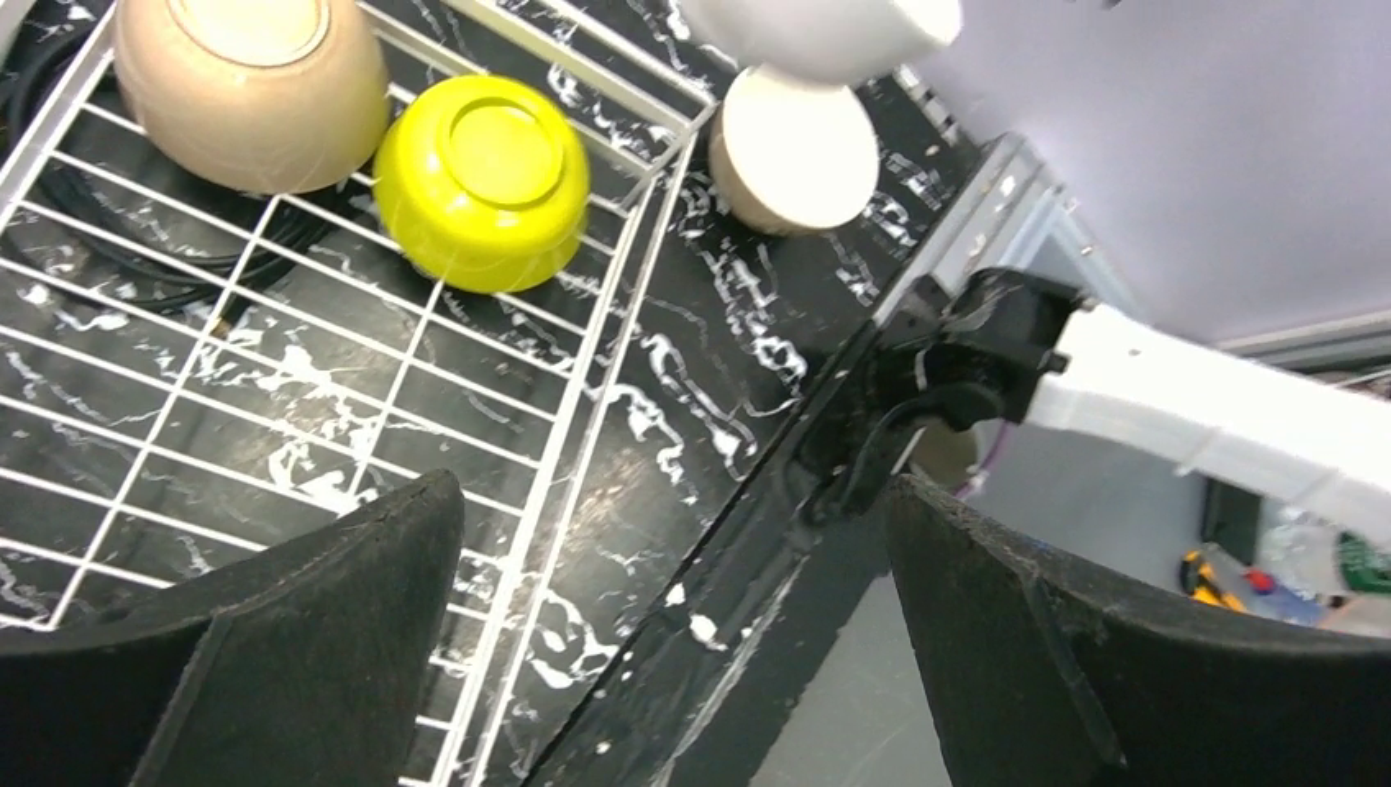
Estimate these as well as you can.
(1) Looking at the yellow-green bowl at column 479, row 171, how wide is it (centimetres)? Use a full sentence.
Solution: A gripper closing on the yellow-green bowl at column 479, row 171 needs an opening of about 10.2 cm.
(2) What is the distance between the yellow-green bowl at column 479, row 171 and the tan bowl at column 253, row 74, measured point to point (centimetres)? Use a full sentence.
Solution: Taking depth into account, the yellow-green bowl at column 479, row 171 and the tan bowl at column 253, row 74 are 9.6 cm apart.
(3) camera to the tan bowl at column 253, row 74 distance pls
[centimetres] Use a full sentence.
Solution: Measured from the camera, the tan bowl at column 253, row 74 is 28.9 cm away.
